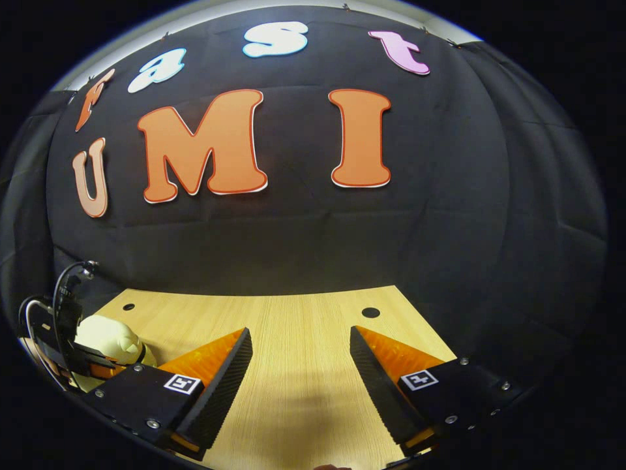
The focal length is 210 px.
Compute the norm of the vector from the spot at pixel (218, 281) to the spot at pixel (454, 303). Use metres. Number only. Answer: 0.834
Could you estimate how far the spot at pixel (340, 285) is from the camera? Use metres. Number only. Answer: 0.672
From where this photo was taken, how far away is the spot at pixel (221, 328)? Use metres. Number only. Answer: 0.499
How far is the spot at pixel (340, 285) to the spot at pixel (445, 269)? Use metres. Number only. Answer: 0.375
